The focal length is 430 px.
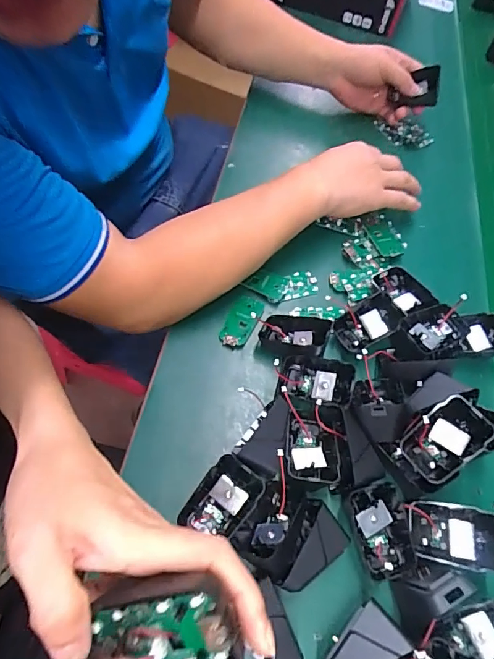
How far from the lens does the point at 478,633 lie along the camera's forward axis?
32.8 cm

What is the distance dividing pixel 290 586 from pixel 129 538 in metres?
0.185

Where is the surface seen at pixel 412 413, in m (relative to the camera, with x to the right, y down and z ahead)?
(0.141, 0.072, 0.372)

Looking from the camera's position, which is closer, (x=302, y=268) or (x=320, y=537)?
(x=320, y=537)

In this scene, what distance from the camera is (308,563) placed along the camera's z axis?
332 millimetres

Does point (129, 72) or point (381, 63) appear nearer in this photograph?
point (129, 72)

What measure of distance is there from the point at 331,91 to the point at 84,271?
1.708ft

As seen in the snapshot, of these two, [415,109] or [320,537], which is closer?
[320,537]

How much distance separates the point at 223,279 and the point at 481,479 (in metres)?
0.311

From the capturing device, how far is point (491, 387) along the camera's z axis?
18.19 inches

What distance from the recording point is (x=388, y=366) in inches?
16.94

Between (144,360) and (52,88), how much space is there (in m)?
0.333

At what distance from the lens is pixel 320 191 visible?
0.466 meters

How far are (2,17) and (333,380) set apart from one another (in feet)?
1.172

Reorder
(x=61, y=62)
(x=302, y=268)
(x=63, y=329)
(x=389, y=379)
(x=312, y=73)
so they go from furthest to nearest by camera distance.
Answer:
(x=312, y=73) → (x=63, y=329) → (x=302, y=268) → (x=389, y=379) → (x=61, y=62)

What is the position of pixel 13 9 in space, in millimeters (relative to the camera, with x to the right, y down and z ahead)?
(-112, -153, 202)

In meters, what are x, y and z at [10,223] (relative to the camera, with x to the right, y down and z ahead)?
(-0.176, -0.079, 0.316)

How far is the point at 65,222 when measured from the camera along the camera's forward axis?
34.1cm

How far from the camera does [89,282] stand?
37.9 centimetres

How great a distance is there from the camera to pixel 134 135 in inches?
19.69

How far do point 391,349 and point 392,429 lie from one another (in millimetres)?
110

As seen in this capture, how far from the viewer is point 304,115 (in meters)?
0.677

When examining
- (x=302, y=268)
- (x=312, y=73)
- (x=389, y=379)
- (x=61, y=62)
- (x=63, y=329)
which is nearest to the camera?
(x=61, y=62)
